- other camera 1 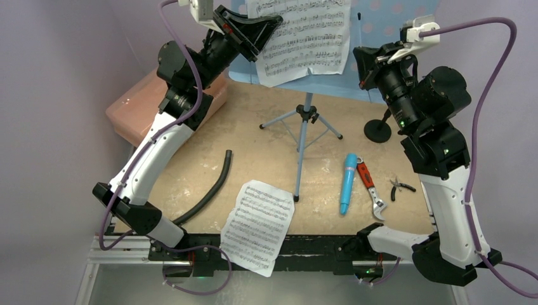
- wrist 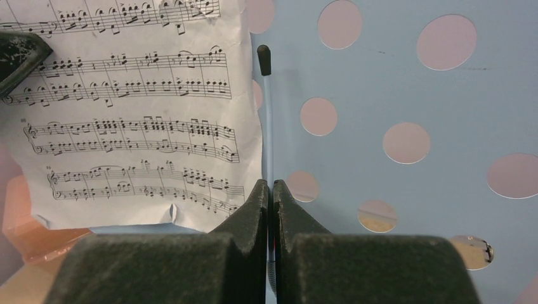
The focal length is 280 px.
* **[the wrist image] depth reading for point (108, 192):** 24cm.
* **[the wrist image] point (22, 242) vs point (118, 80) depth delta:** 38cm.
